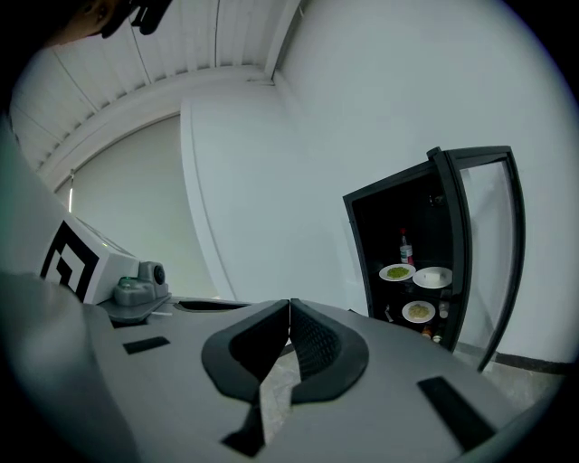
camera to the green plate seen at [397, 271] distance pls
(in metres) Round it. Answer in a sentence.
It's about 0.48 m away.
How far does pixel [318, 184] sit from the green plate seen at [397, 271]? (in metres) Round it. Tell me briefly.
Roughly 0.86 m.
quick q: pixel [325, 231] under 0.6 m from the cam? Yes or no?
No
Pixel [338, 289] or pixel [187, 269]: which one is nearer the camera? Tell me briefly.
pixel [187, 269]
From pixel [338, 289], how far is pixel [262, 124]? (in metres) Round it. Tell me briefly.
Looks like 1.61 m.
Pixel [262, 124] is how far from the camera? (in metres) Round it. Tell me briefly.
1.01 m or so.
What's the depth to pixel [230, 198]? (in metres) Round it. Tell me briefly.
Around 0.91 m.
